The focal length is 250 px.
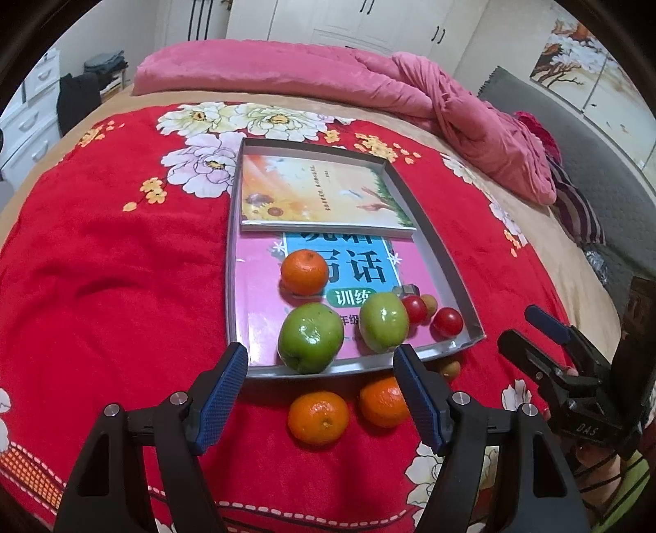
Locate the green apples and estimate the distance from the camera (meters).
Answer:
(311,338), 0.154 meters

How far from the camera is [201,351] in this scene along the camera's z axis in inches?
6.57

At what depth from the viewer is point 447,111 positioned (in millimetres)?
544

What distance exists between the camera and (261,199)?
25.6cm

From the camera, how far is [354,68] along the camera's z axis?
571mm

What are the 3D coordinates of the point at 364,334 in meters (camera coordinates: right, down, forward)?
(0.032, 0.042, 0.191)

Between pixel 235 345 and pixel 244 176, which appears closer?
pixel 235 345

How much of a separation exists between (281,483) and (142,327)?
0.159 m

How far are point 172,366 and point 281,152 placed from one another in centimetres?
29.4

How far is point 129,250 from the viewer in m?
0.188

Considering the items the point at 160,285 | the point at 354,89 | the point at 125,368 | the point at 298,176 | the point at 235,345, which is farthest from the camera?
the point at 354,89

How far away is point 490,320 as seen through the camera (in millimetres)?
263

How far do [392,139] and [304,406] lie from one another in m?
0.501

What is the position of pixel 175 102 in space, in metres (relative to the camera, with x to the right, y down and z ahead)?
(-0.345, -0.416, 0.404)

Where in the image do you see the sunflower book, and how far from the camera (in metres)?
(320, 192), 0.291 metres

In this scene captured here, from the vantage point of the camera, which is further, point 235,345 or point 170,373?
point 170,373

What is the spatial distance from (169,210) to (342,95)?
0.597 m

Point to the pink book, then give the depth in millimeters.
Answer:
(262,303), 200 millimeters

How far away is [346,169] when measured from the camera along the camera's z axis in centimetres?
34.0

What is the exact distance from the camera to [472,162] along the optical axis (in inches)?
23.31
